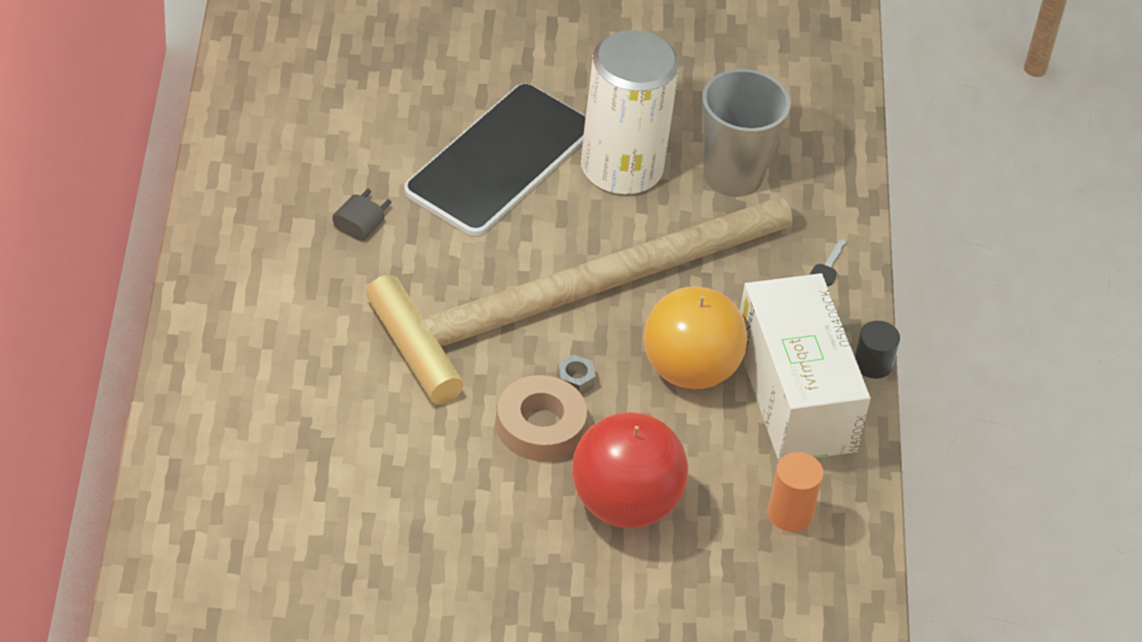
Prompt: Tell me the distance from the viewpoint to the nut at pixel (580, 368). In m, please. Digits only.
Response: 2.06

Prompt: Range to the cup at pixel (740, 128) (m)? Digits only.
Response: 2.12

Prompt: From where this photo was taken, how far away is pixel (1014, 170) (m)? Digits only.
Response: 3.17

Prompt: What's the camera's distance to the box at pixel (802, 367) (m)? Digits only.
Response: 2.00

